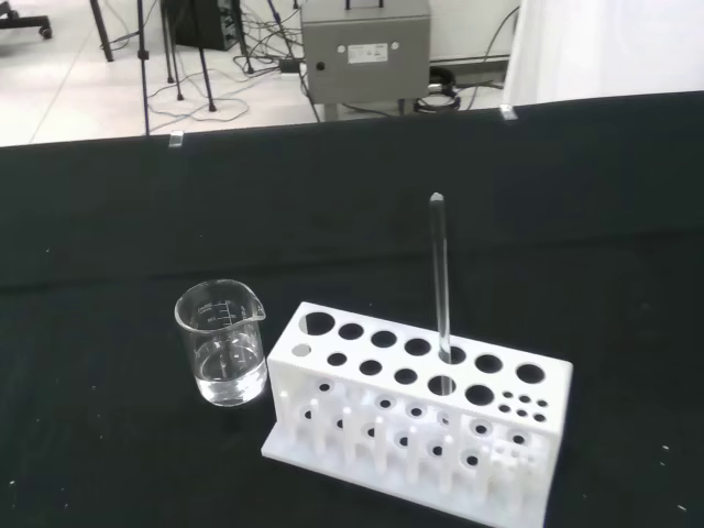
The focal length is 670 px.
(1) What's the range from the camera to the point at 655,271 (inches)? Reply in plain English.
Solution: Around 28.8 in.
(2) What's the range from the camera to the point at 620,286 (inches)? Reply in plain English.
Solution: Estimated at 28.1 in.
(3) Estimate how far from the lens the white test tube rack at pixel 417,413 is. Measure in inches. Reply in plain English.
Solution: The camera is 20.3 in from the white test tube rack at pixel 417,413.
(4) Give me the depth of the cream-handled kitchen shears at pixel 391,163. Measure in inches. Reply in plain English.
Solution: I can't tell, because I don't see any cream-handled kitchen shears.
